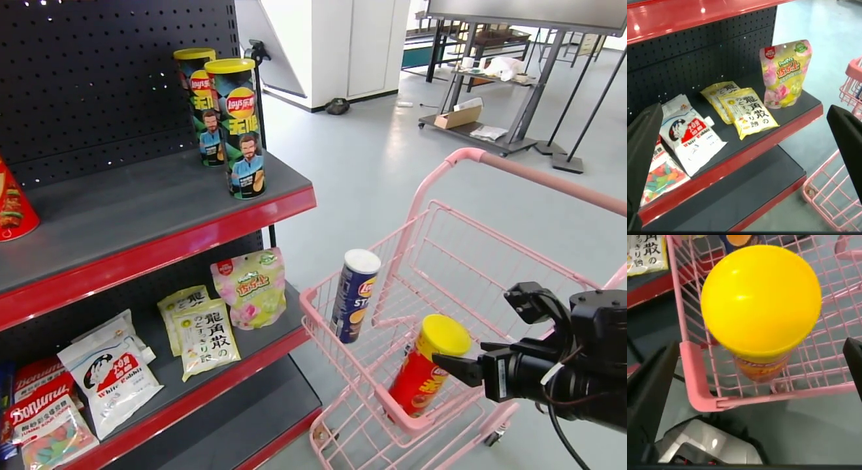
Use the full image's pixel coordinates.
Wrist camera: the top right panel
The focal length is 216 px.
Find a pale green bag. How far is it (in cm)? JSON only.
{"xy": [784, 64], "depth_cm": 64.2}
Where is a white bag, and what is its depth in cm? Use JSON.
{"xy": [690, 133], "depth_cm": 59.6}
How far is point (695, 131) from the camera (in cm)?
60.0
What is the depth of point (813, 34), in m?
2.358
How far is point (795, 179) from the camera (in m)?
0.932
